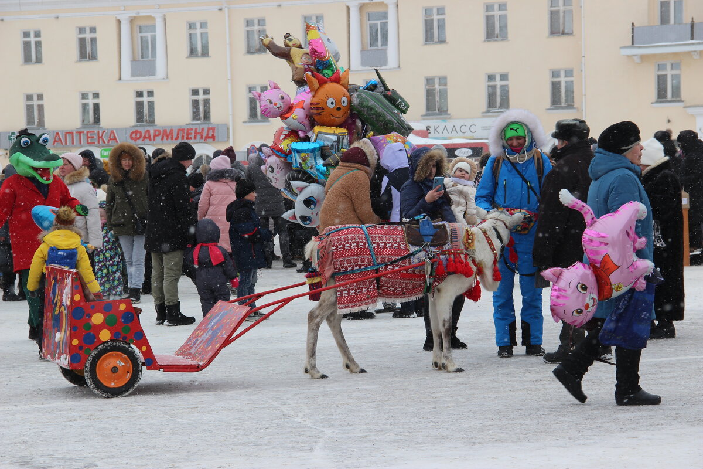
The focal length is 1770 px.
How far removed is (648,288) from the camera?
37.2 feet

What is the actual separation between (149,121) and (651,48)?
2123 cm

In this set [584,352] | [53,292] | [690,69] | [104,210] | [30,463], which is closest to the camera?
[30,463]

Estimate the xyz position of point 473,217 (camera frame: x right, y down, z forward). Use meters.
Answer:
(1.39, -0.20, 20.12)

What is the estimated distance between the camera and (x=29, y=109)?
243 ft

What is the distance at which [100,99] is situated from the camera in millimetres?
73092

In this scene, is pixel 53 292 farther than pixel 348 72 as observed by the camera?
No

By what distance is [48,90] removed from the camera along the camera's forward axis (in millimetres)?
73647

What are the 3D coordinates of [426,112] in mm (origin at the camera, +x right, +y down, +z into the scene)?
(2928, -4750, 68704)

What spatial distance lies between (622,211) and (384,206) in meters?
7.75

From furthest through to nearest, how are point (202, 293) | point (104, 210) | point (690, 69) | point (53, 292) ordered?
point (690, 69) > point (104, 210) > point (202, 293) > point (53, 292)

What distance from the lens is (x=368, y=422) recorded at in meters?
11.0

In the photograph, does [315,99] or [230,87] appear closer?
[315,99]

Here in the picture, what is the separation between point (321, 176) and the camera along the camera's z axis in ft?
73.2

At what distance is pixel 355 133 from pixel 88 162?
6.35 m

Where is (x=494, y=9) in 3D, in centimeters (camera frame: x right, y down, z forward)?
(545, -860, 6748)

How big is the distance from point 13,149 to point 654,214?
242 inches

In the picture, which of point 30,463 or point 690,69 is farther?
point 690,69

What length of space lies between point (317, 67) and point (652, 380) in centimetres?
1038

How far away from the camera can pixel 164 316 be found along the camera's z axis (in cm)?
2091

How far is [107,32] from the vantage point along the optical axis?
238 feet

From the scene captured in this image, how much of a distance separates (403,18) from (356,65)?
2.60 metres

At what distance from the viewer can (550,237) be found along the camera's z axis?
14704 millimetres
